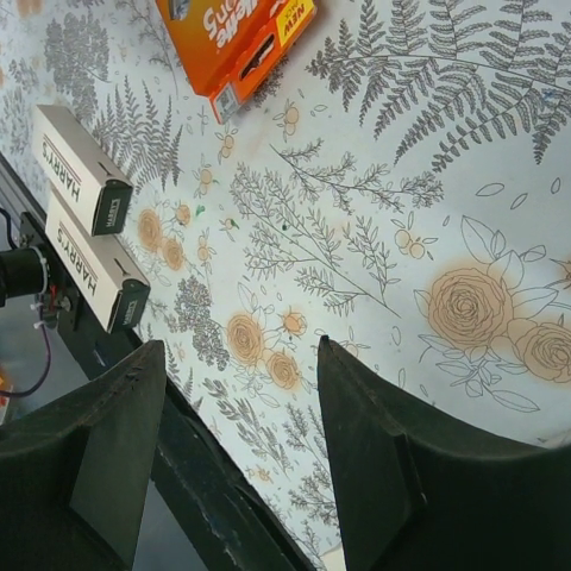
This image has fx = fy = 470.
Measured sideways from the fingers, the position of the orange pack seen at (x=230, y=42) is 0.01 m to the left.
The TCP must translate sideways to align with the box seen at (x=91, y=183), by 0.14 m to the left.
